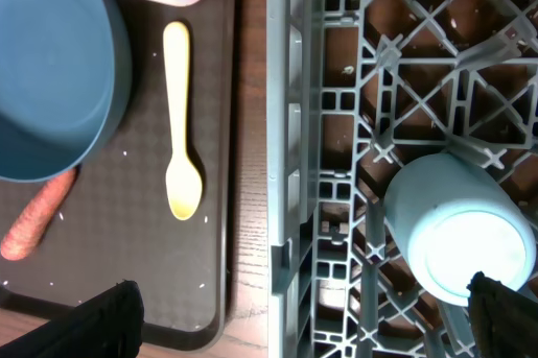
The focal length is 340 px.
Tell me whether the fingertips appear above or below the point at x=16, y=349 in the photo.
above
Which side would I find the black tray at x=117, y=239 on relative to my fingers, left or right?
left
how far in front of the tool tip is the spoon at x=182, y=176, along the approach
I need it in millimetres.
194 millimetres
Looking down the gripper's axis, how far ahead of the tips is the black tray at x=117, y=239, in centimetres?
20.2 centimetres
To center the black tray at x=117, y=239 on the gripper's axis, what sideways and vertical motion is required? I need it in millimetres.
left 177 millimetres, down 113 millimetres
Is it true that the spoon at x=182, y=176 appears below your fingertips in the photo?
no
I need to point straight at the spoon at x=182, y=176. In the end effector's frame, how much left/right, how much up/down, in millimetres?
left 101 millimetres, down 44 millimetres
